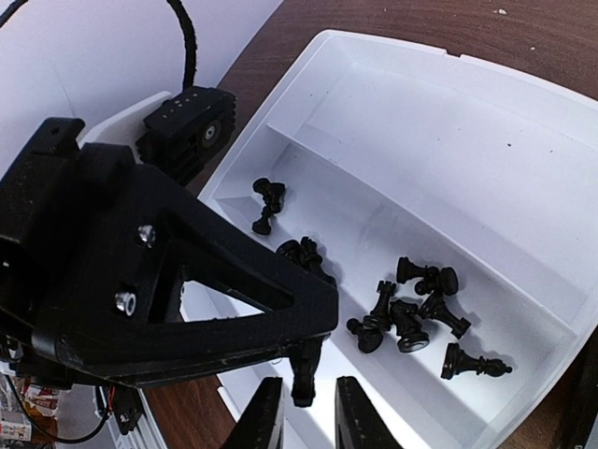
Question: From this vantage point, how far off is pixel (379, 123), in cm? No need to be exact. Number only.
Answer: 23

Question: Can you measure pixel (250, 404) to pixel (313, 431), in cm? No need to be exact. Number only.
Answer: 14

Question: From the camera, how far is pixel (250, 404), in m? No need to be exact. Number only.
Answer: 0.07

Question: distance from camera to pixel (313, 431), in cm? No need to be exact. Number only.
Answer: 18

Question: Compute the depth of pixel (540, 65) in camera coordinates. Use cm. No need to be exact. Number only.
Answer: 16

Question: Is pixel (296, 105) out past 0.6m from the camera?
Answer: No

